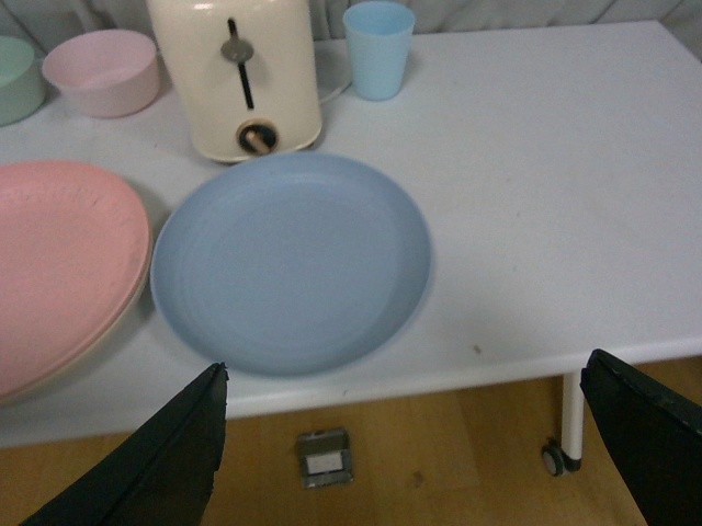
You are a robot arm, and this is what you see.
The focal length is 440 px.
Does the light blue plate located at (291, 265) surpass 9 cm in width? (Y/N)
Y.
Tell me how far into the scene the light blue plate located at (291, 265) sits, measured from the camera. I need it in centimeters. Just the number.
36.9
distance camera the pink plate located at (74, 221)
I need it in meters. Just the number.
0.389
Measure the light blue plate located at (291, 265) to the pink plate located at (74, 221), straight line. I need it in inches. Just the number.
8.0
